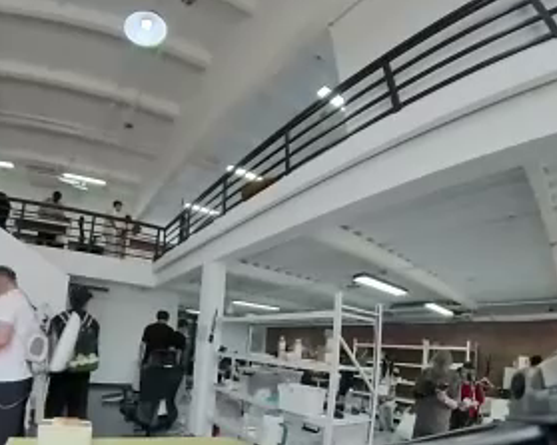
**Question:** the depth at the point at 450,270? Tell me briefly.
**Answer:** 4.52 meters or so.

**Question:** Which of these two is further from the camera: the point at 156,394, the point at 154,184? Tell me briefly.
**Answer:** The point at 154,184 is further away.

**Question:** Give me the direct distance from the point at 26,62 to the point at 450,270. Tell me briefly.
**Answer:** About 8.24 meters.

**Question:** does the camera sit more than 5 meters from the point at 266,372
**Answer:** no

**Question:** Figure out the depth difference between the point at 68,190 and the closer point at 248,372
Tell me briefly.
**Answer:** The gap is 5.09 meters.

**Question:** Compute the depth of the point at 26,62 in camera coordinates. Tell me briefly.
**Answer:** Estimated at 4.70 meters.

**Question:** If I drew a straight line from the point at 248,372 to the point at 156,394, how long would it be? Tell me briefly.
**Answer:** Straight line: 0.98 meters.

